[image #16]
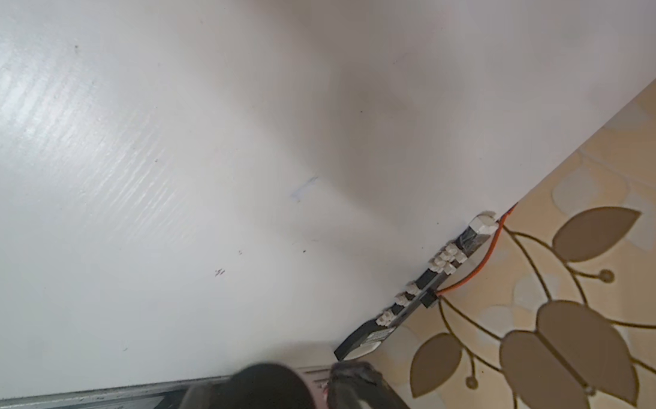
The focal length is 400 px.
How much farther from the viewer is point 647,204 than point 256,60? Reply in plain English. Roughly 0.420 m.
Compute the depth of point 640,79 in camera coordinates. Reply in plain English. 0.525 m, roughly.
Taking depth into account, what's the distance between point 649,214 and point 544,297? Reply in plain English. roughly 0.163 m
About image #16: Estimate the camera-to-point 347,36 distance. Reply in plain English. Point 347,36 sits about 0.204 m away.
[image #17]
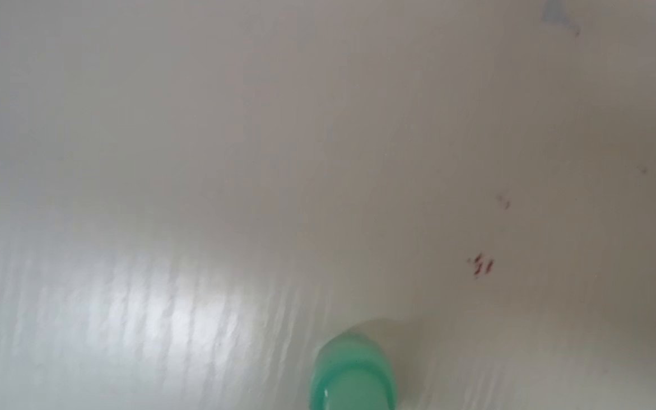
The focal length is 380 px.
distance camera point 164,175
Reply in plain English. The depth is 0.120 m.
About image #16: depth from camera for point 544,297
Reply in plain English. 0.632 m, roughly.
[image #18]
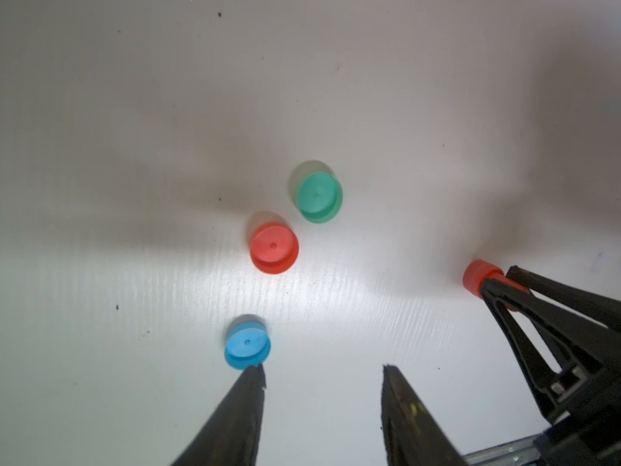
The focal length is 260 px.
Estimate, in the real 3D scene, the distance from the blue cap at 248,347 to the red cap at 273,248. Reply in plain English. Approximately 0.060 m.
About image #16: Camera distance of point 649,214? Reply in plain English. The camera is 0.596 m from point 649,214.
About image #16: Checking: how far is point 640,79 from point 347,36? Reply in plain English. The distance is about 0.481 m.
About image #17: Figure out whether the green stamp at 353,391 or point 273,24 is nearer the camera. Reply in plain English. The green stamp at 353,391, I think.
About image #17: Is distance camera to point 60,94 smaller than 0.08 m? No.
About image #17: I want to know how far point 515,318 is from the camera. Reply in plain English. Looks like 0.125 m.
